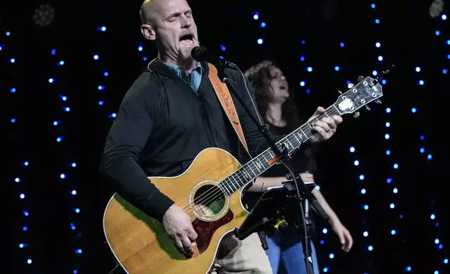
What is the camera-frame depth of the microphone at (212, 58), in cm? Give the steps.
Edges: (191, 53), (238, 67)
True size across the view: about 22.4 cm
Size in pixels = sqrt((238 - 191)^2 + (67 - 53)^2) = 49 px
Focal length: about 1190 px
Depth = focal length * true size / size in pixels = 1190 * 22.4 / 49 = 544.0 cm
